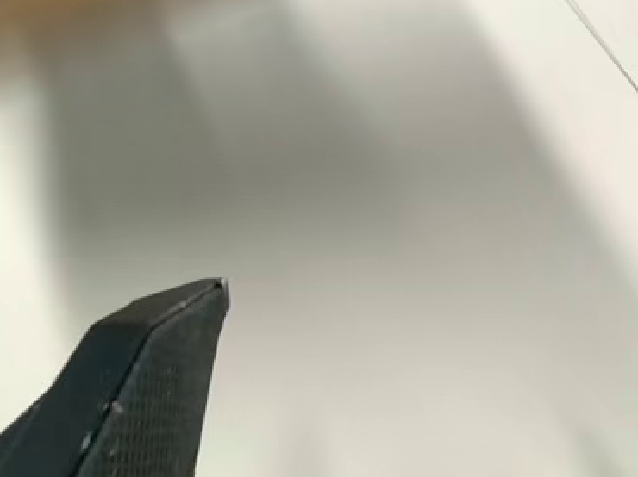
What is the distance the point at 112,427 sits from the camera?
6.6cm

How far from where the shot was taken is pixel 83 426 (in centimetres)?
6.5

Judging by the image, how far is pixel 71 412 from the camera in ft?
0.22

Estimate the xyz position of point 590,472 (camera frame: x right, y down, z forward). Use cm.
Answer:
(7.2, 6.2, 17.4)

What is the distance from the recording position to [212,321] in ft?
0.33

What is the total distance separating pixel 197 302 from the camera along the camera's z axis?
0.305ft

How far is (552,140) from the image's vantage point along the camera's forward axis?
0.26m

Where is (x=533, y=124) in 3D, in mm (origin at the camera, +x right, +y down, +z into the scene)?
(86, -46, 266)

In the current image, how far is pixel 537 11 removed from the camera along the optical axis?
11.85 inches

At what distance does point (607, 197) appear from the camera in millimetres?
245

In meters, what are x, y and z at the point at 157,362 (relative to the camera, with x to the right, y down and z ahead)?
(-0.018, 0.014, 0.078)

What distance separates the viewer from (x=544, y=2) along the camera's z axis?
30.5 centimetres
